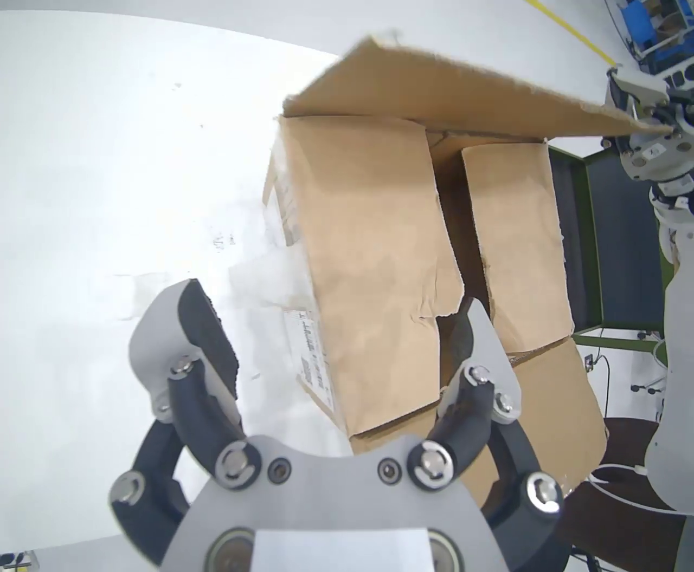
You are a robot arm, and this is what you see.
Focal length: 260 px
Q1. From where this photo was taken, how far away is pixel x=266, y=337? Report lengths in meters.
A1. 0.318 m

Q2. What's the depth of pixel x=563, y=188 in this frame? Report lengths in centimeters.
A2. 94.5 cm

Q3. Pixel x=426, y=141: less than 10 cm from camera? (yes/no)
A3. No

